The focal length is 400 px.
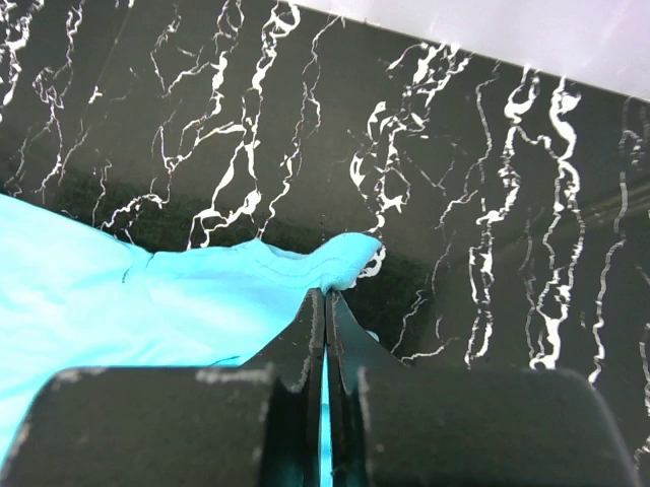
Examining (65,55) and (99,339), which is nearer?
(99,339)

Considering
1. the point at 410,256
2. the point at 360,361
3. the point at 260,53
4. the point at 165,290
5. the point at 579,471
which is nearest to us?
the point at 579,471

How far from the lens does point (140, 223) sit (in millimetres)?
308

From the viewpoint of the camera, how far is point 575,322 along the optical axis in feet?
1.018

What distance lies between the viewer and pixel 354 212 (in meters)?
0.318

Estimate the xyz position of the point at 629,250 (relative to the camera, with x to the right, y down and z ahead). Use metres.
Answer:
(0.246, 0.002, 0.323)

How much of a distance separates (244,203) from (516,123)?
0.240 metres

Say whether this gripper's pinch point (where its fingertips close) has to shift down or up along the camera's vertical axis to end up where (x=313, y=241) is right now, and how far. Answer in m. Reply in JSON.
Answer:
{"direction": "up", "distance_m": 0.024}

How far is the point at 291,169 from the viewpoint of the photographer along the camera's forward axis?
0.322m

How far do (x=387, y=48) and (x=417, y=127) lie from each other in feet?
0.255

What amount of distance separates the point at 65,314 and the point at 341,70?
29.3 cm

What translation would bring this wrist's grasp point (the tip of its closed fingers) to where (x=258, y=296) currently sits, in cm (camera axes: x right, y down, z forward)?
(-4.7, 1.4, 12.5)

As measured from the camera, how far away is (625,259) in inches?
12.65

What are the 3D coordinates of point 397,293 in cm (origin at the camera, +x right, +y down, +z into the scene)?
(5.3, 3.5, 30.8)

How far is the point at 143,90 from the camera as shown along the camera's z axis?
328mm

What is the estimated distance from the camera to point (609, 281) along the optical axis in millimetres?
317

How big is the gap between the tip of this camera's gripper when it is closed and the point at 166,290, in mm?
181

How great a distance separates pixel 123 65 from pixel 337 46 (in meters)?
0.182

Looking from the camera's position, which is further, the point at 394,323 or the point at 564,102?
the point at 564,102

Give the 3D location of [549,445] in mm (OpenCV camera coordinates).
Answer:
(17, 15, 30)

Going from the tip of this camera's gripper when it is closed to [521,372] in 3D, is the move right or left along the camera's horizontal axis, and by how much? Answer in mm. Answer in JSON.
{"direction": "right", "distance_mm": 18}

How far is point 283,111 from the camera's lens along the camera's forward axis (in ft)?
1.084

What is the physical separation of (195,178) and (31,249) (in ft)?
0.438

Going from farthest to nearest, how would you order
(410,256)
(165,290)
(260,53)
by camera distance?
(260,53), (410,256), (165,290)

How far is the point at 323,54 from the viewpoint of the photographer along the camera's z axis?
34.1 cm

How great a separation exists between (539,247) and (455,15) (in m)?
0.200

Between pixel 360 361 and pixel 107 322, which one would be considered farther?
pixel 107 322
